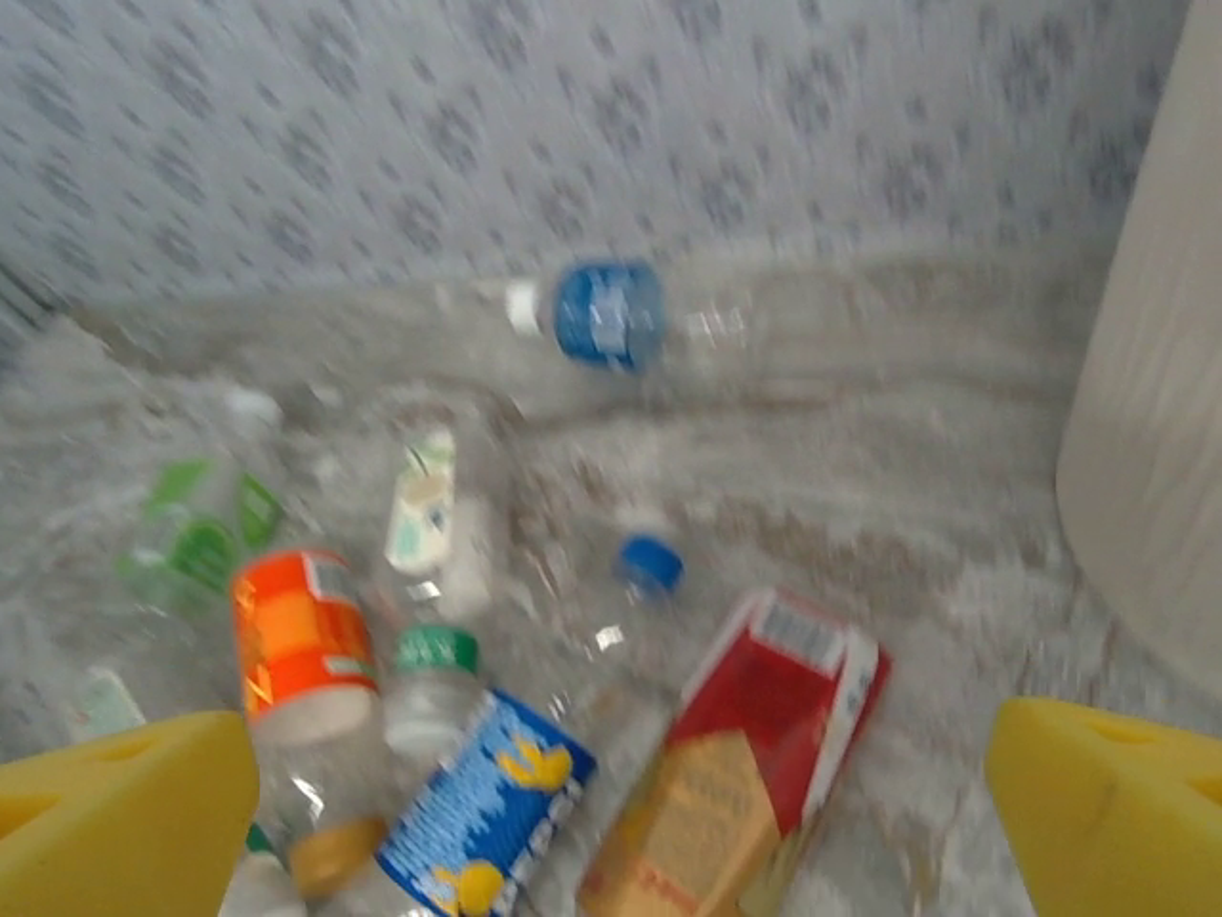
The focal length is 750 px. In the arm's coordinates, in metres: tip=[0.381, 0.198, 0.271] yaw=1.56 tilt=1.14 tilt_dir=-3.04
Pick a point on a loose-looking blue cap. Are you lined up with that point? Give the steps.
Loose-looking blue cap: at (652, 564)
Where the gripper would land if it went straight down: below the image
Gap right in the image ≈ -0.032 m
Gap up in the image ≈ 0.146 m
Image right, in the arm's axes = (cos(yaw), sin(yaw)) = (cos(1.56), sin(1.56)) = (0.011, 1.000)
Image up, in the arm's axes = (-sin(yaw), cos(yaw)) = (-1.000, 0.011)
Move = gap right * image right + gap up * image up = -0.032 * (0.011, 1.000) + 0.146 * (-1.000, 0.011) = (-0.146, -0.030) m
New position = tip + move = (0.381, 0.198) + (-0.146, -0.030) = (0.235, 0.168) m
Distance to move = sqrt((-0.146)^2 + (-0.030)^2) = 0.149 m
Lined up (within 0.02 m)? 0.149 >= 0.02, so no
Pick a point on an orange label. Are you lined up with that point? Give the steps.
Orange label: at (302, 639)
Where the gripper would land if it went straight down: below the image
Gap right in the image ≈ -0.194 m
Gap up in the image ≈ 0.123 m
Image right, in the arm's axes = (cos(yaw), sin(yaw)) = (cos(1.56), sin(1.56)) = (0.011, 1.000)
Image up, in the arm's axes = (-sin(yaw), cos(yaw)) = (-1.000, 0.011)
Move = gap right * image right + gap up * image up = -0.194 * (0.011, 1.000) + 0.123 * (-1.000, 0.011) = (-0.125, -0.193) m
New position = tip + move = (0.381, 0.198) + (-0.125, -0.193) = (0.256, 0.005) m
Distance to move = sqrt((-0.125)^2 + (-0.193)^2) = 0.230 m
Lined up (within 0.02 m)? 0.230 >= 0.02, so no
